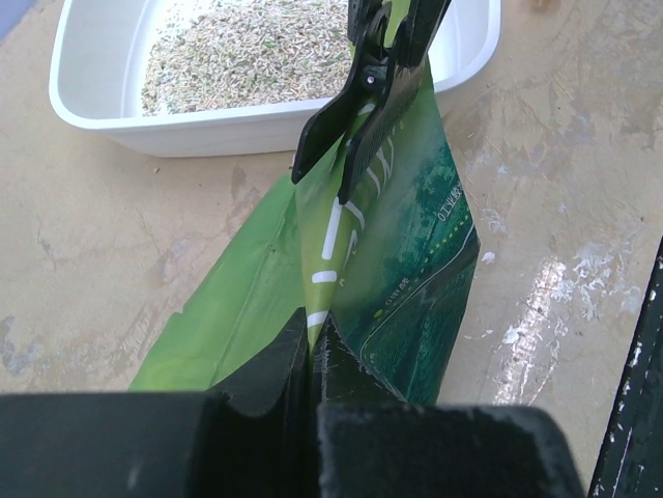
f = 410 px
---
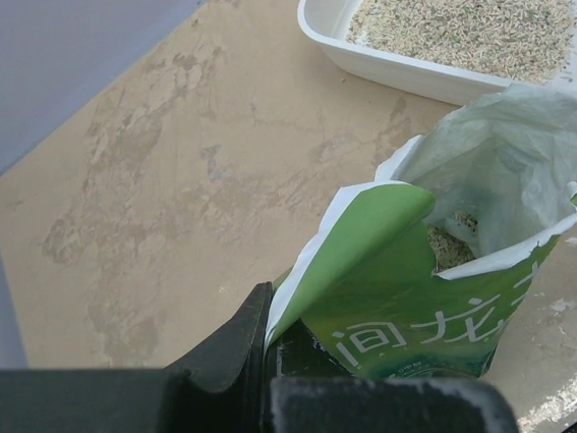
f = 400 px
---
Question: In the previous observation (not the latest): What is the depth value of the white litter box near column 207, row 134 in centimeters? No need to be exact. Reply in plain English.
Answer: I'd say 31 cm.

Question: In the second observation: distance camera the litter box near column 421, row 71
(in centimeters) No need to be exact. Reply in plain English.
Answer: 38 cm from the camera.

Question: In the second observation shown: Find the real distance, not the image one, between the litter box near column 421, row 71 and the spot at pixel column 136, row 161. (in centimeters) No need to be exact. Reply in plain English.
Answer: Estimated: 39 cm.

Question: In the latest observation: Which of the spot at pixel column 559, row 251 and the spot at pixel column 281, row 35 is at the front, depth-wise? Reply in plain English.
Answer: Looks like the spot at pixel column 559, row 251.

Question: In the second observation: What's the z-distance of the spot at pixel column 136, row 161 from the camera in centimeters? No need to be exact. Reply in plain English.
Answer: 57 cm.

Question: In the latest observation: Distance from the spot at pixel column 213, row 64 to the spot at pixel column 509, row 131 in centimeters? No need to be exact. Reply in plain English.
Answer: Close to 48 cm.

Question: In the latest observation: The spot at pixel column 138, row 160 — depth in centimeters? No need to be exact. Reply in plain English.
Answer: I'd say 56 cm.

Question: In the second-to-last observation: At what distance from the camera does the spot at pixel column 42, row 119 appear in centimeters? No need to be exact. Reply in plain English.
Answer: 42 cm, roughly.

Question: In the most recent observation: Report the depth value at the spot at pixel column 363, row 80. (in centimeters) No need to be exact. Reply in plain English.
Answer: Close to 48 cm.

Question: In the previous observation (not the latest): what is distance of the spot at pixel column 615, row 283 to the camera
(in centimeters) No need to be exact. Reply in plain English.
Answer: Maybe 29 cm.

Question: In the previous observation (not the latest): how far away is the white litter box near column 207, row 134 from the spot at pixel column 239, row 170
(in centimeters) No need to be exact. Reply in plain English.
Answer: About 6 cm.

